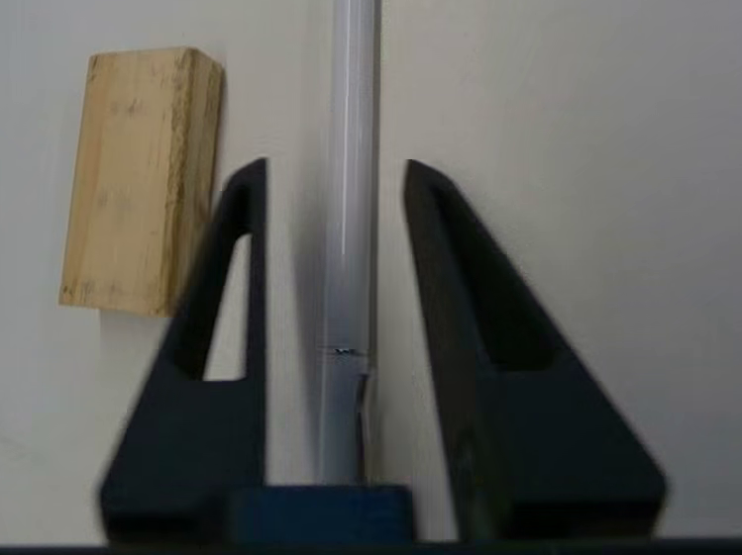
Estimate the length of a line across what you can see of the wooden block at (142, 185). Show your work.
Physical size: about 5.8 cm
Edges: (127, 313), (160, 49)
Apparent size = sqrt((160 - 127)^2 + (313 - 49)^2) = 266 px
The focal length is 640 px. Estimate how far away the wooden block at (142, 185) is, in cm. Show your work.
Depth = focal length * physical size / apparent size = 640 * 5.8 / 266 = 14.0 cm
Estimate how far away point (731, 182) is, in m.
0.112
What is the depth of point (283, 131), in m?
0.147
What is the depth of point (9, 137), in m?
0.180
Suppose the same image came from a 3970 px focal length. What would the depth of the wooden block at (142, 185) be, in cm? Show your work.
Depth = focal length * physical size / apparent size = 3970 * 5.8 / 266 = 86.6 cm
